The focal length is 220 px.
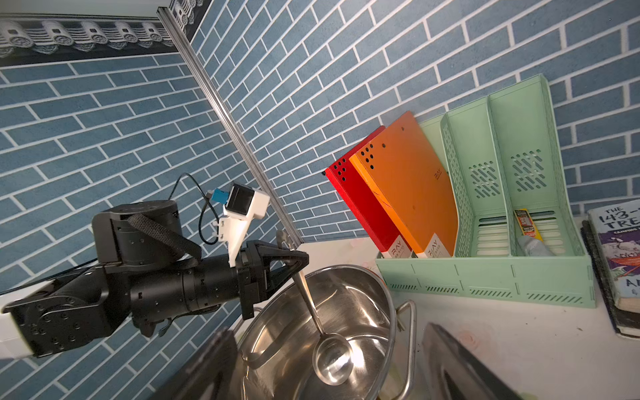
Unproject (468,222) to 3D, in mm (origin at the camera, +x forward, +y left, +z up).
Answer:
(512, -331, -30)

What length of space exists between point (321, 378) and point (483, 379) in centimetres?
40.6

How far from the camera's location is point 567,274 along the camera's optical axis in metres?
0.32

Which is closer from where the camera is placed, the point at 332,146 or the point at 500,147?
the point at 500,147

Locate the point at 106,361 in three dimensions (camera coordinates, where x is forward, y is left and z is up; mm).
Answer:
(569, 552, -364)

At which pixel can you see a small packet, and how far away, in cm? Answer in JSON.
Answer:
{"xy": [526, 224], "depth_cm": 47.5}

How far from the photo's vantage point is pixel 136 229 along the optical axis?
22.4cm

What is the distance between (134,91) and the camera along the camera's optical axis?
2.310 feet

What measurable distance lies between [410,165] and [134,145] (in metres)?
0.79

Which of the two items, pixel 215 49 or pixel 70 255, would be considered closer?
pixel 70 255

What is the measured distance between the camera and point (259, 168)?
96.6 cm

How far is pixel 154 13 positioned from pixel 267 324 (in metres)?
0.99

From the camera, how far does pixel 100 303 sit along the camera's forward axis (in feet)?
0.72

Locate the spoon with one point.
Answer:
(313, 311)

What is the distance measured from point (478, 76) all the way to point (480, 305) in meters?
0.42

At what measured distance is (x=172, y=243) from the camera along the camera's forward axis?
240 millimetres

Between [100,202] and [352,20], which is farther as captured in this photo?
[100,202]

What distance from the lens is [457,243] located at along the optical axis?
0.44m

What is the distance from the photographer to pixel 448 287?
45.0 centimetres
